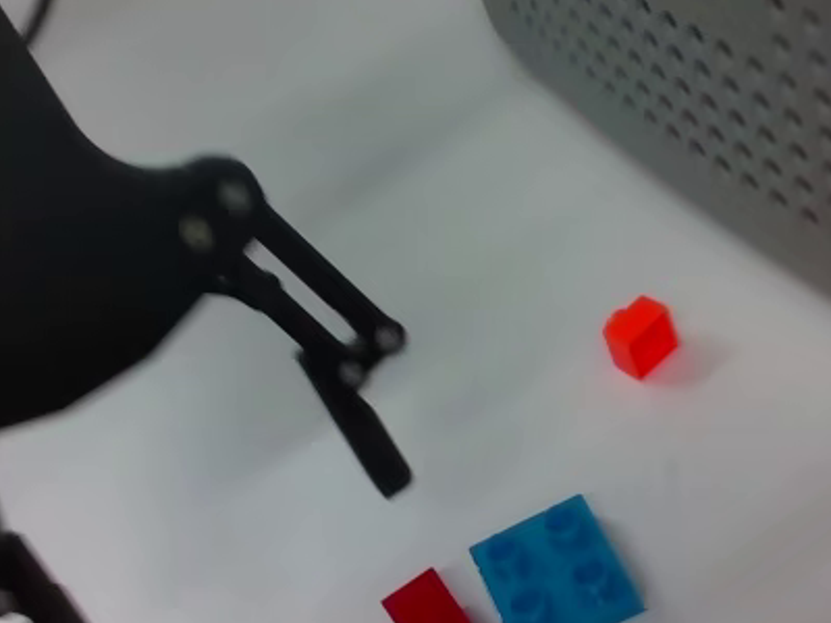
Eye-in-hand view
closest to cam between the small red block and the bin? That's the bin.
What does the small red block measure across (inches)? Around 0.7 in across.
